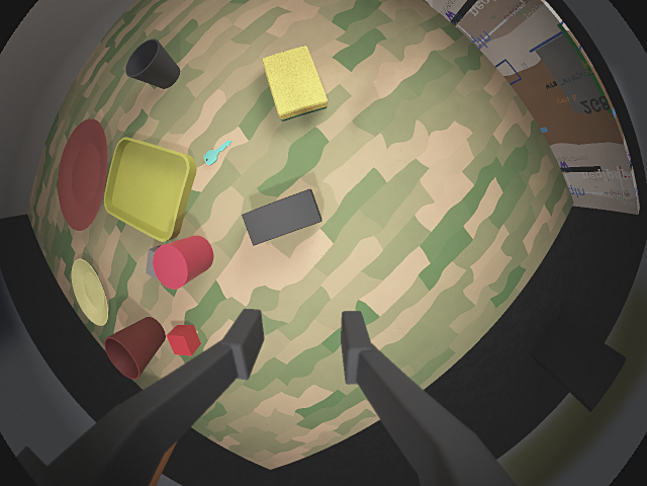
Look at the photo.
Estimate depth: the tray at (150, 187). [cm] 29.9 centimeters
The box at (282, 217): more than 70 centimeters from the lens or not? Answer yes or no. no
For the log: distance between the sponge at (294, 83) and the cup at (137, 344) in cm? 45.5 centimeters
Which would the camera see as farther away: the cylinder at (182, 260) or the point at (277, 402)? the point at (277, 402)
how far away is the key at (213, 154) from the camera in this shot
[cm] 29.2 centimeters
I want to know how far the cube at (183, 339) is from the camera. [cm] 30.7 centimeters
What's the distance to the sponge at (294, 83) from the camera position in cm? 25.5 centimeters
